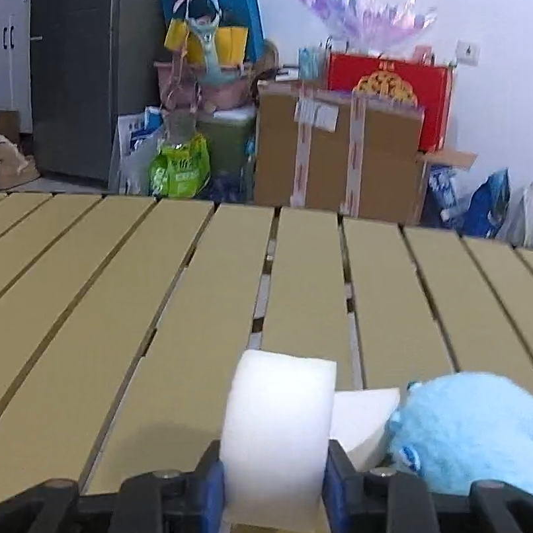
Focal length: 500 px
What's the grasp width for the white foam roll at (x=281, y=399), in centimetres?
2.8cm

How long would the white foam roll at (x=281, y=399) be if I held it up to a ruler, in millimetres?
51mm

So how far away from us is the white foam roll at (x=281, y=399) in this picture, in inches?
5.3in

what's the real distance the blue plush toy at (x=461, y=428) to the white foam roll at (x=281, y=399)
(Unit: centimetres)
9.1cm

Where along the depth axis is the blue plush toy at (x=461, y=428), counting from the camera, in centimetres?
18.5cm

